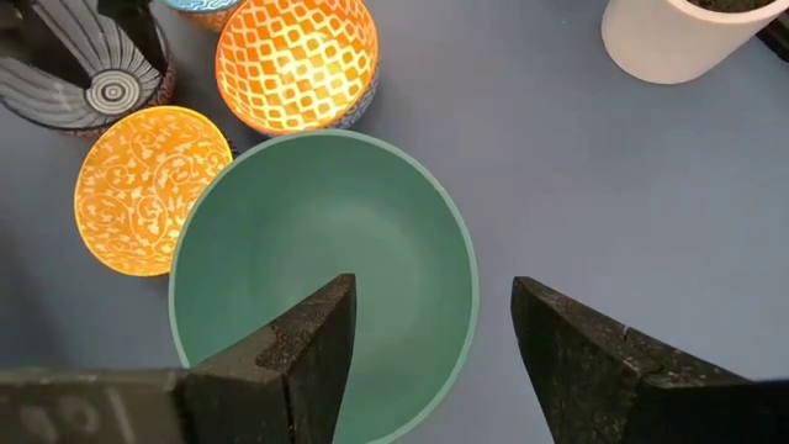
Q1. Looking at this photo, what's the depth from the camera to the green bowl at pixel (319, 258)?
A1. roughly 25 cm

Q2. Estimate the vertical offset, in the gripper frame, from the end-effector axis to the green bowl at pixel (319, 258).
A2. down 5 cm

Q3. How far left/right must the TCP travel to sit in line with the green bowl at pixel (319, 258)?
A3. left 6 cm

